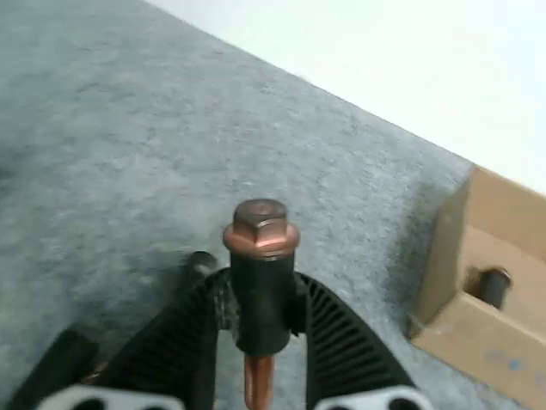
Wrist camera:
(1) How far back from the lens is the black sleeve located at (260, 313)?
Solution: 111 millimeters
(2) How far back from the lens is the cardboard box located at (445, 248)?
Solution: 255 millimeters
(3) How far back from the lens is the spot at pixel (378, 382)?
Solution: 80 millimeters
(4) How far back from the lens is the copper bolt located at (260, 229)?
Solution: 101 millimeters
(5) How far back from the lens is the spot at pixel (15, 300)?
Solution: 187 millimeters
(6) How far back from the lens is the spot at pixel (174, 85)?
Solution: 368 millimeters
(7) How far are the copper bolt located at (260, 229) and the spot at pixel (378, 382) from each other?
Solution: 45 millimeters
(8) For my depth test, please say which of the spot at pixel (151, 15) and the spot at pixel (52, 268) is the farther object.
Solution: the spot at pixel (151, 15)
